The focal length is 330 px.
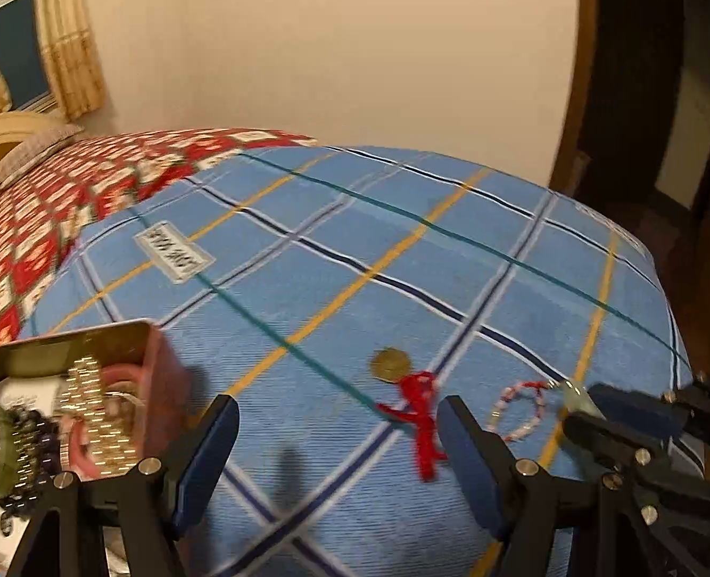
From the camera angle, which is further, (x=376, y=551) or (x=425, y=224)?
(x=425, y=224)

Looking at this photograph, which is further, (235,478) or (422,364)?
(422,364)

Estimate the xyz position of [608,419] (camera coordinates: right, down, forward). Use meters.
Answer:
(0.127, 0.061, 0.115)

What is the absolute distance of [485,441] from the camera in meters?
0.078

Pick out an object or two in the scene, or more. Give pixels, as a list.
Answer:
- open pink tin (67, 415)

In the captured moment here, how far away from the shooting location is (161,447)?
0.114m

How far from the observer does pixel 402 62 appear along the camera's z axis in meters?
1.019

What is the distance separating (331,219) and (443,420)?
21.3 centimetres

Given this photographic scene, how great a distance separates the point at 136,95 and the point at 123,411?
8.097 feet

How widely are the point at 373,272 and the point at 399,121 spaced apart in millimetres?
1190

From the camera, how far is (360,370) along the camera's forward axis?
17.9 cm

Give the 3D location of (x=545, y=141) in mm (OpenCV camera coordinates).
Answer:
(688, -540, 948)

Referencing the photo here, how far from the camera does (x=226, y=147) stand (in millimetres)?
478

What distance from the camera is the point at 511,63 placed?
827mm

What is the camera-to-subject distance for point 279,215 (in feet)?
0.950

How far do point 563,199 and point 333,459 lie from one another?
33.8cm

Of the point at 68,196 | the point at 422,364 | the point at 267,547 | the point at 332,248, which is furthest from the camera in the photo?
the point at 68,196

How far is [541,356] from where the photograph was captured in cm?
17.5
